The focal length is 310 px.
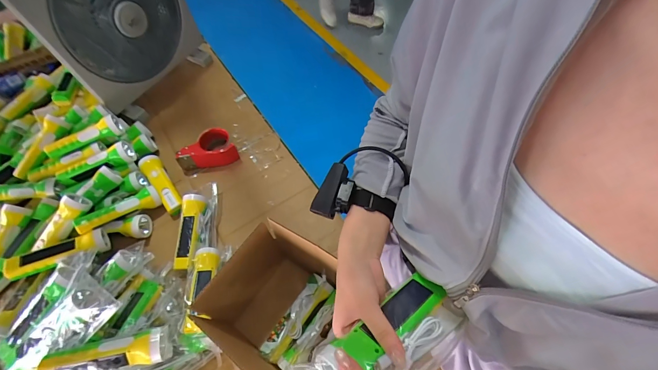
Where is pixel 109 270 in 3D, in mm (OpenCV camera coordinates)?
(-416, 162, 586)

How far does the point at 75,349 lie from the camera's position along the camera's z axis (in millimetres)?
473

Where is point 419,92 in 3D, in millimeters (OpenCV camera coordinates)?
(88, -90, 300)

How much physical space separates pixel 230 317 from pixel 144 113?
25.53 inches

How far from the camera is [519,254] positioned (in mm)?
235

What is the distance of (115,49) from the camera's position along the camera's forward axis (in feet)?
2.541

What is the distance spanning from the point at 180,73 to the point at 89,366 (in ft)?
2.541

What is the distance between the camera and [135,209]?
707 millimetres

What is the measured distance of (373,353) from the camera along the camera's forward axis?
29.3 centimetres

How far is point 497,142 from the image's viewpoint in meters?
0.204

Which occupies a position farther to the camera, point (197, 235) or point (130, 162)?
point (130, 162)

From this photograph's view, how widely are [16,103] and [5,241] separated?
42.7 centimetres

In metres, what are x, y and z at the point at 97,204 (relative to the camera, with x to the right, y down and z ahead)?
(-0.536, 0.044, 0.715)

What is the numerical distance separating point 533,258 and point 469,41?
165 mm

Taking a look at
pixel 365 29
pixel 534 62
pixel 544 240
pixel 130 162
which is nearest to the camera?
pixel 534 62

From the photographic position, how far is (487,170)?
21.6 centimetres

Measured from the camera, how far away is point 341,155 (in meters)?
2.364

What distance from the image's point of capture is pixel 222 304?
513mm

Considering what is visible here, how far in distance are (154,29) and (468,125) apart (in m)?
0.893

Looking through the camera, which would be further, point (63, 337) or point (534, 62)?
point (63, 337)

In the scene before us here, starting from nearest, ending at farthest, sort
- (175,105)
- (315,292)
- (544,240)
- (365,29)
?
(544,240)
(315,292)
(175,105)
(365,29)

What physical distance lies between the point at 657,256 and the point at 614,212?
3.1 cm

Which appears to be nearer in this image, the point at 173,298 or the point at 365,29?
the point at 173,298
